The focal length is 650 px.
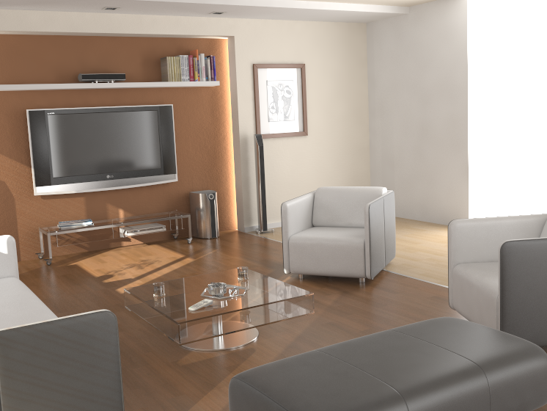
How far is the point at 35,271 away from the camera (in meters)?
6.26

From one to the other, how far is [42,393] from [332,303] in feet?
8.72

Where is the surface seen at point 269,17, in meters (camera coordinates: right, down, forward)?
(-0.05, -2.19, 7.54)

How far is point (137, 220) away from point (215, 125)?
62.9 inches

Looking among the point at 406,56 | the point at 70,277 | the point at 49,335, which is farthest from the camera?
the point at 406,56

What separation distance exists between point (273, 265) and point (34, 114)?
2.89 metres

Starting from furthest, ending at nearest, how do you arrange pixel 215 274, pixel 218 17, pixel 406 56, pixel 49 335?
pixel 406 56 > pixel 218 17 > pixel 215 274 > pixel 49 335

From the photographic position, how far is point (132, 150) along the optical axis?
23.5 feet

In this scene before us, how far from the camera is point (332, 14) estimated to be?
297 inches

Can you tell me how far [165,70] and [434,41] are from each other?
3110 millimetres

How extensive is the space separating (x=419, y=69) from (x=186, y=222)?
10.9ft

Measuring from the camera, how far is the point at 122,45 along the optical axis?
709 centimetres

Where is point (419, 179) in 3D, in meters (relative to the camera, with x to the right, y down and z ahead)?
(1.79, -0.32, 7.99)

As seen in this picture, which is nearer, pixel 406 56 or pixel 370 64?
pixel 406 56

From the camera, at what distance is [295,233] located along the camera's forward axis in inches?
219

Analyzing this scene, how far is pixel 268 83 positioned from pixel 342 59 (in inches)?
46.4

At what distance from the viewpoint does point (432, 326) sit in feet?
10.4

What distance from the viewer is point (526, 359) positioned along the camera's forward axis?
9.23ft

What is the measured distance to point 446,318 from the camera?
130 inches

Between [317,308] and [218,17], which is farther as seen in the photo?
[218,17]

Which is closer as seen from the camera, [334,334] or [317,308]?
[334,334]

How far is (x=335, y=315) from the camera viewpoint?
449 centimetres

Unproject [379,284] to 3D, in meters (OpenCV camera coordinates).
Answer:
(0.85, 0.63, 5.25)
